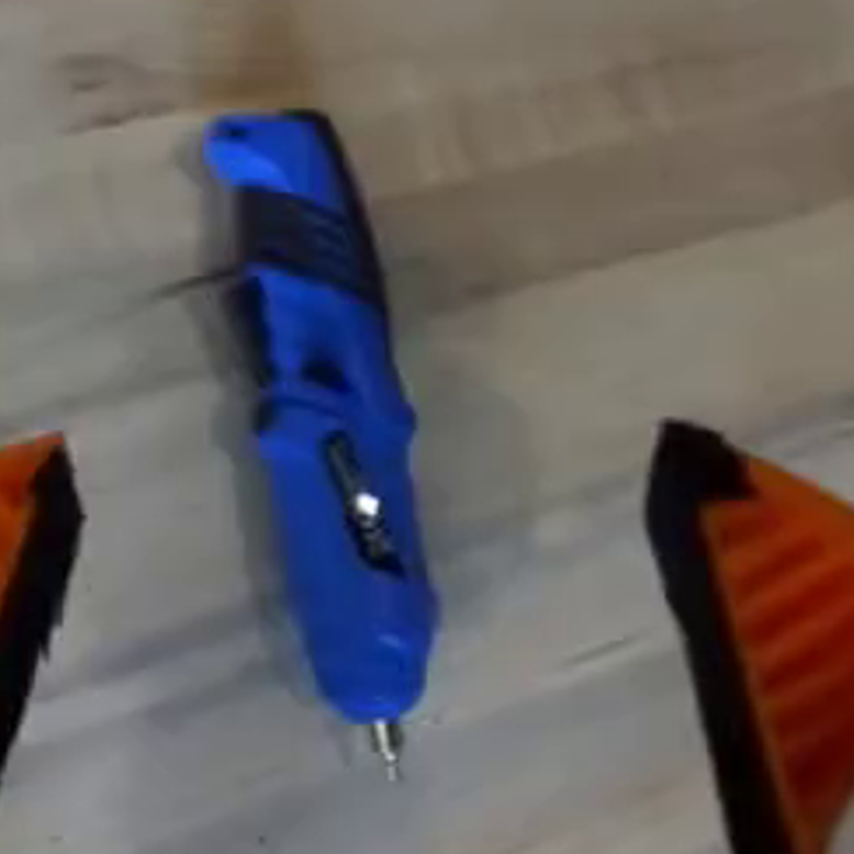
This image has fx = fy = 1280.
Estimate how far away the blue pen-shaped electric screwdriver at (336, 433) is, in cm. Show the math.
Actual span ~ 22.3 cm
Opposite edges: (274, 114), (398, 750)
Span in pixels = sqrt((398 - 274)**2 + (750 - 114)**2) = 648 px
Distance from the camera = focal length * actual span / span in pixels = 1280 * 22.3 / 648 = 44.0 cm
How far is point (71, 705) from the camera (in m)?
0.425
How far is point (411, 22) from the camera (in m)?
0.473
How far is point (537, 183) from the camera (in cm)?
48.2
